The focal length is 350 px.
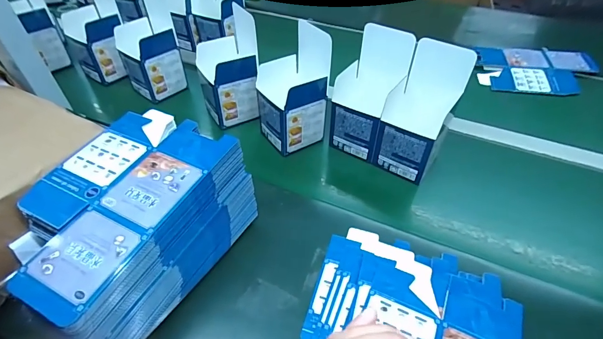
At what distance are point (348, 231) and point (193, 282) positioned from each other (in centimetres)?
20.4

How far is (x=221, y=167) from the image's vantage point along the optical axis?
1.306 ft

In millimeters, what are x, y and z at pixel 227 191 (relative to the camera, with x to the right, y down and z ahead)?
(-89, 26, 420)

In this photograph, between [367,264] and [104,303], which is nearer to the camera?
[104,303]

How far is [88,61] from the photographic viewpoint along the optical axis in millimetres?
696

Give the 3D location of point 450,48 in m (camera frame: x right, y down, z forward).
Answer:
(0.197, -0.161, 0.461)

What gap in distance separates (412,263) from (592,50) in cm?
154.2

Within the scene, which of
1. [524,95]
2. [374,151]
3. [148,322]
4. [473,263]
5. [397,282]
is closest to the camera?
[148,322]

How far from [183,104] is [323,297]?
48.7cm

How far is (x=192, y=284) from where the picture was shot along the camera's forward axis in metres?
0.403

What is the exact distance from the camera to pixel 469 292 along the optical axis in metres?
0.393

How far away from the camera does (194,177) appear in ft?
1.215

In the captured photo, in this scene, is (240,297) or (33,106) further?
(33,106)

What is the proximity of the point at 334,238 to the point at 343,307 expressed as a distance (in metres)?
0.092

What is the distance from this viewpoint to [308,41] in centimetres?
52.6

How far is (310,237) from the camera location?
46.3 cm

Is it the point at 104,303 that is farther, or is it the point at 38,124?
the point at 38,124

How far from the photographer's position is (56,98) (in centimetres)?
59.7

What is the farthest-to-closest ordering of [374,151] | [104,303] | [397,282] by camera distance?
[374,151] > [397,282] > [104,303]

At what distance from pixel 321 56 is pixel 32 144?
38.3 centimetres

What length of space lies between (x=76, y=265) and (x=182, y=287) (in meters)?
0.114

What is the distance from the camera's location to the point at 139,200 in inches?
13.82

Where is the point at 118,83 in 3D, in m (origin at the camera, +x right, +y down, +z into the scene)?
(-0.376, -0.176, 0.712)
